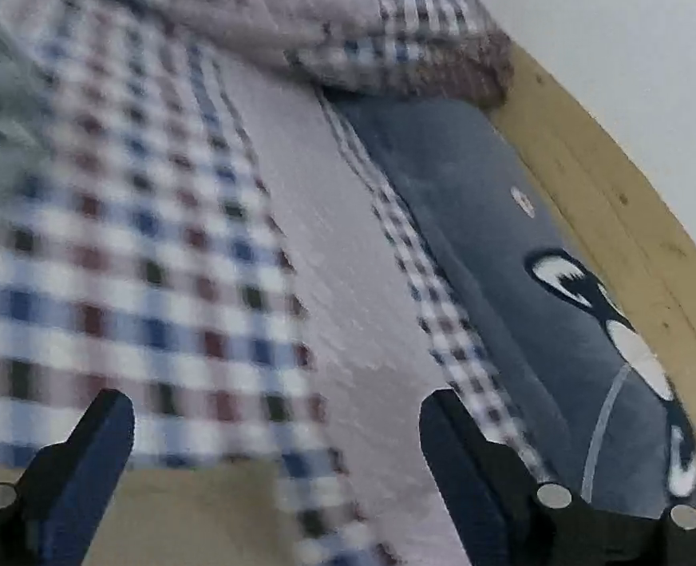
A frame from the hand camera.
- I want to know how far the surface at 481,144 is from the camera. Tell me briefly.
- Looks like 0.901 meters.
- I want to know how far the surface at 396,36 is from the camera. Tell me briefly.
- Looks like 0.771 meters.
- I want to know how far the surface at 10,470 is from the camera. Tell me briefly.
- Looks like 0.177 meters.
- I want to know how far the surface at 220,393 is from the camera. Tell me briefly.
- Looks like 0.323 meters.
